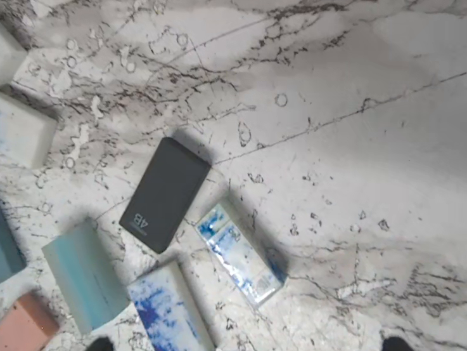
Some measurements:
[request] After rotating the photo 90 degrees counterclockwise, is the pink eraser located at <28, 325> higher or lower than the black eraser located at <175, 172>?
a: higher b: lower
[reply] b
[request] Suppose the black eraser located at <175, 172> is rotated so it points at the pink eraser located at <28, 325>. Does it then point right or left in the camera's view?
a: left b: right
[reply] a
